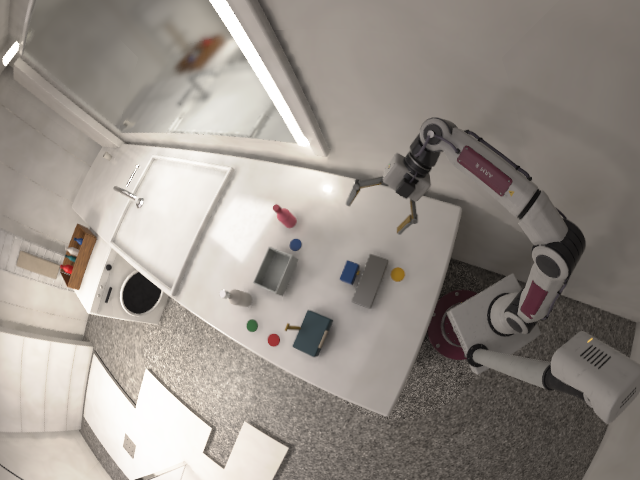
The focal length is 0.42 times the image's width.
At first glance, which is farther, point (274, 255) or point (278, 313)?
point (274, 255)

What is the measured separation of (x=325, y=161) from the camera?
4.063ft

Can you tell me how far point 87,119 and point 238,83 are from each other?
2.157m

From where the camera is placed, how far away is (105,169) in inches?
82.79

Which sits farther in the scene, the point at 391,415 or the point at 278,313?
the point at 391,415

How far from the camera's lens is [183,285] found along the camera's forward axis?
4.207ft

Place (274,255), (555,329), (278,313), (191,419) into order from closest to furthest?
(278,313)
(274,255)
(555,329)
(191,419)

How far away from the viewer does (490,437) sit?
4.096 ft

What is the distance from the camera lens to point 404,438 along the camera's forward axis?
1.442 metres

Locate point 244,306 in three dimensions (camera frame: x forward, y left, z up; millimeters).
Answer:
(1113, 328, -289)

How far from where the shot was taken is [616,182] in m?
0.444

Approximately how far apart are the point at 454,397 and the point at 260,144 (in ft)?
6.521

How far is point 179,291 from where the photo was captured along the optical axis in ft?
4.195

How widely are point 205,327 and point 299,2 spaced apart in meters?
2.371

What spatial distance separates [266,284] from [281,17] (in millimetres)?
987

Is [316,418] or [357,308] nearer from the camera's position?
[357,308]

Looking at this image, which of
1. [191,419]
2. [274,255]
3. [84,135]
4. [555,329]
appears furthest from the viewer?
[84,135]

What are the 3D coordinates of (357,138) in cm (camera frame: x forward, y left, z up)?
(96.3, -14.2, 38.4)

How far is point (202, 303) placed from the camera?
1.211m

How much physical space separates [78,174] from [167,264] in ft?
8.088

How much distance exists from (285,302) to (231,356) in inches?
50.91

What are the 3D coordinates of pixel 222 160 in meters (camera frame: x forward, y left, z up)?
(1.494, 0.585, 0.477)

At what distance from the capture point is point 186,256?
129.3 centimetres
